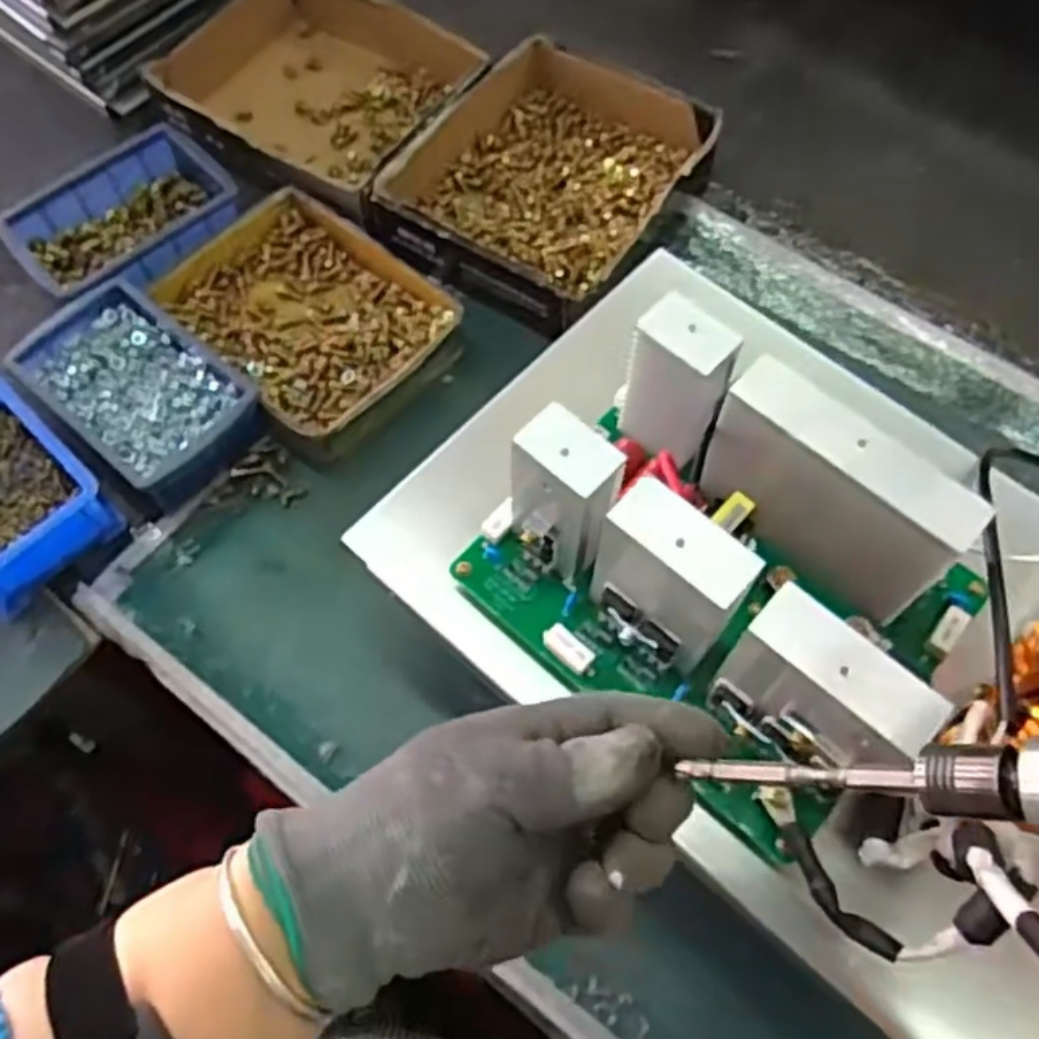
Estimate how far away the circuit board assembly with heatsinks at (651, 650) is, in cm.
38.0
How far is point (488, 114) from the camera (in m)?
0.648
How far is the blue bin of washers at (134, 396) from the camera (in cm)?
59.5
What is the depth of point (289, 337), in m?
0.610
